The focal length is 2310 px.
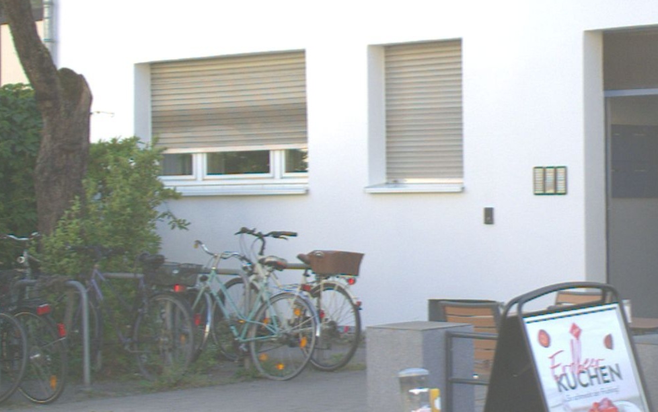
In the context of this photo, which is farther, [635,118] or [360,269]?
[635,118]

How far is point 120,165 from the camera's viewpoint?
72.7 ft

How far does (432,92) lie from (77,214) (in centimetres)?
457

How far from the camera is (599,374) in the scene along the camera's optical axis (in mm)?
10223

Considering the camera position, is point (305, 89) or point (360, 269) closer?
point (360, 269)

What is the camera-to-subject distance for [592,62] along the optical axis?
66.5 ft

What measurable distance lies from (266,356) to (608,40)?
177 inches

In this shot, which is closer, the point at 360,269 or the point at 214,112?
the point at 360,269

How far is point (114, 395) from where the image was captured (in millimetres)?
17110

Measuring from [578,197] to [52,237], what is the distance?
15.3 ft

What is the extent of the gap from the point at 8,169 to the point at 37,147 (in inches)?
16.1

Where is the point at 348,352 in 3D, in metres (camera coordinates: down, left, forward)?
(1.17, -0.16, 18.60)

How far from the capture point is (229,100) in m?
24.0

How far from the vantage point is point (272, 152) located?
23486 mm

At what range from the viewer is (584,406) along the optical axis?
33.2 feet

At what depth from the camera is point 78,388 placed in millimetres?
16312

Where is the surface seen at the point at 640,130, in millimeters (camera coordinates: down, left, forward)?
(-685, -2847, 21041)

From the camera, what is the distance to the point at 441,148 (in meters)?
21.9

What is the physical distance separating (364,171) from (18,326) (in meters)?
6.46

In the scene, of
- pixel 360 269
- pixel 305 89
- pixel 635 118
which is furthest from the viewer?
pixel 305 89

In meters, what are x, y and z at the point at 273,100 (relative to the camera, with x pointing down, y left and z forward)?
(-1.07, 0.57, 23.58)

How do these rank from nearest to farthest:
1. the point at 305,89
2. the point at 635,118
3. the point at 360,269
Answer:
1. the point at 360,269
2. the point at 635,118
3. the point at 305,89

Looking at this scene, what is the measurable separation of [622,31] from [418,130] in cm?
279
